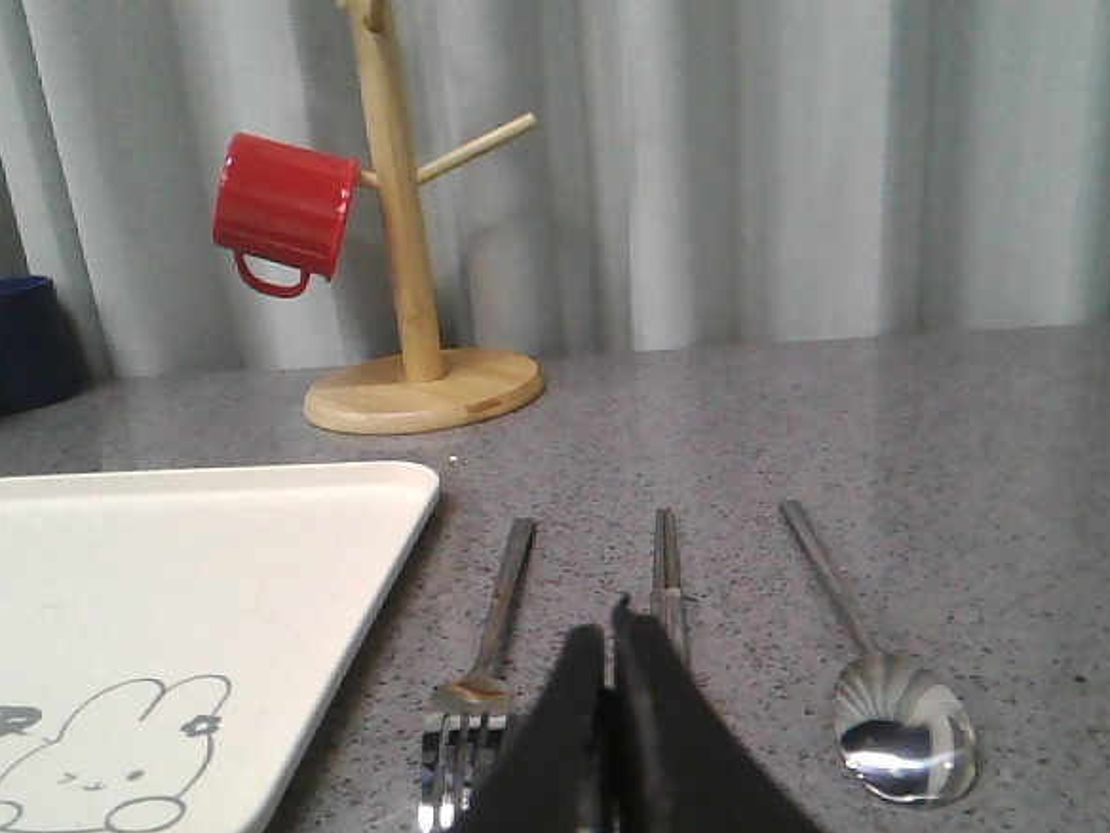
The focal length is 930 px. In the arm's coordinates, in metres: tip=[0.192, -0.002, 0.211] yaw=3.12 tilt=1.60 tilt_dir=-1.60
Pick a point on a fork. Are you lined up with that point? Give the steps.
Fork: pixel (466, 714)
Where the gripper would land if it went straight down: below the image
Gap right in the image ~ -0.048 m
Gap up in the image ~ 0.119 m
Image right, in the arm's axes = (cos(yaw), sin(yaw)) = (cos(3.12), sin(3.12)) = (-1.000, 0.022)
Image up, in the arm's axes = (-sin(yaw), cos(yaw)) = (-0.022, -1.000)
Move = gap right * image right + gap up * image up = -0.048 * (-1.000, 0.022) + 0.119 * (-0.022, -1.000) = (0.045, -0.120) m
New position = tip + move = (0.192, -0.002) + (0.045, -0.120) = (0.237, -0.122) m
Length of the move = sqrt(0.045**2 + (-0.120)**2) = 0.128 m
Lined up (within 0.02 m)? 0.128 >= 0.02, so no
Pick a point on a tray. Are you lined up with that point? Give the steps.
Tray: pixel (183, 613)
Where the gripper would land if it went straight down: below the image
Gap right in the image ~ -0.169 m
Gap up in the image ~ 0.212 m
Image right, in the arm's axes = (cos(yaw), sin(yaw)) = (cos(3.12), sin(3.12)) = (-1.000, 0.022)
Image up, in the arm's axes = (-sin(yaw), cos(yaw)) = (-0.022, -1.000)
Move = gap right * image right + gap up * image up = -0.169 * (-1.000, 0.022) + 0.212 * (-0.022, -1.000) = (0.164, -0.216) m
New position = tip + move = (0.192, -0.002) + (0.164, -0.216) = (0.356, -0.218) m
Length of the move = sqrt(0.164**2 + (-0.216)**2) = 0.271 m
Lined up (within 0.02 m)? 0.271 >= 0.02, so no
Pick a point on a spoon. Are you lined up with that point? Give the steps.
Spoon: pixel (901, 727)
Where the gripper would land if it went straight down: below the image
Gap right in the image ~ 0.070 m
Gap up in the image ~ 0.118 m
Image right, in the arm's axes = (cos(yaw), sin(yaw)) = (cos(3.12), sin(3.12)) = (-1.000, 0.022)
Image up, in the arm's axes = (-sin(yaw), cos(yaw)) = (-0.022, -1.000)
Move = gap right * image right + gap up * image up = 0.070 * (-1.000, 0.022) + 0.118 * (-0.022, -1.000) = (-0.073, -0.116) m
New position = tip + move = (0.192, -0.002) + (-0.073, -0.116) = (0.119, -0.118) m
Length of the move = sqrt((-0.073)**2 + (-0.116)**2) = 0.137 m
Lined up (within 0.02 m)? 0.137 >= 0.02, so no
